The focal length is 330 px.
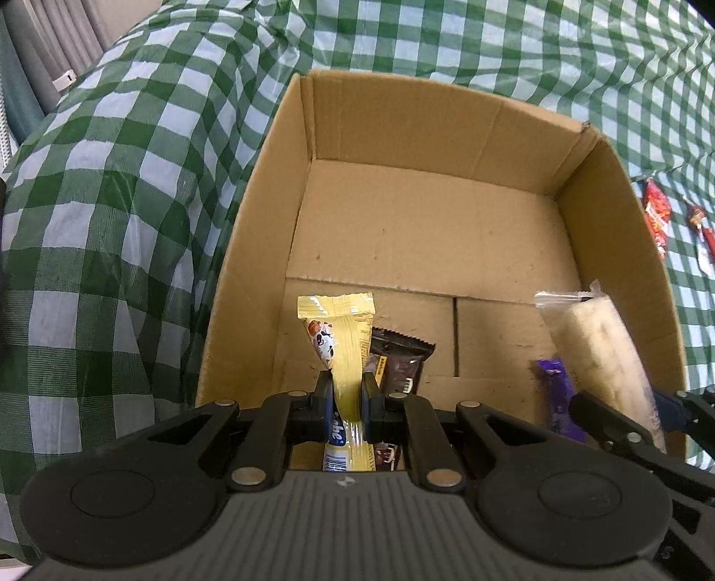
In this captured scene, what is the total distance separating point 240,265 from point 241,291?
0.042 ft

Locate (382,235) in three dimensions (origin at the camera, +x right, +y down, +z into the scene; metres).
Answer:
(0.028, -0.051, 0.266)

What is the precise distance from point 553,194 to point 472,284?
6.09 inches

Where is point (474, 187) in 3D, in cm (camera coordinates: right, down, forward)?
(12.1, -10.7, 29.2)

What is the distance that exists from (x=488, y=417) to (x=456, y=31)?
1.613ft

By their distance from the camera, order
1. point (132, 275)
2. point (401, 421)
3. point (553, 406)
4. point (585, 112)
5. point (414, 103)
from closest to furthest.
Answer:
point (401, 421), point (132, 275), point (553, 406), point (414, 103), point (585, 112)

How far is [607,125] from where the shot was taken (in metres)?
0.335

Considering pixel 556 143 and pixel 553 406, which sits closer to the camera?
pixel 553 406

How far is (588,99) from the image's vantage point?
323 millimetres

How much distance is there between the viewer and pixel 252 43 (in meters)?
0.294

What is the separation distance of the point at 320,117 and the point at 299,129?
29mm

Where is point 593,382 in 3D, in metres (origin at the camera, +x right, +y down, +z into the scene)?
(0.123, 0.042, 0.129)

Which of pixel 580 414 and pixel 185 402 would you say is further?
pixel 185 402

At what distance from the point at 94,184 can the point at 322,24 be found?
387 mm

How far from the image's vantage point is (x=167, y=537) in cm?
3.7

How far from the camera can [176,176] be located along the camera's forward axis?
0.682 ft

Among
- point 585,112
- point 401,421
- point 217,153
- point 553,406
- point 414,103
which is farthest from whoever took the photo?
point 585,112

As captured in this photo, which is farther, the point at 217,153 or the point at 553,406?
the point at 217,153

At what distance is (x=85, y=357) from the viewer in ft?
0.451

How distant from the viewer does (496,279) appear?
0.255 m

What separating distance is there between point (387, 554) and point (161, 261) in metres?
0.219

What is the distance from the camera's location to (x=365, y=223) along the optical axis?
270mm

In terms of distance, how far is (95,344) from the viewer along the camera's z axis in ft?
0.476
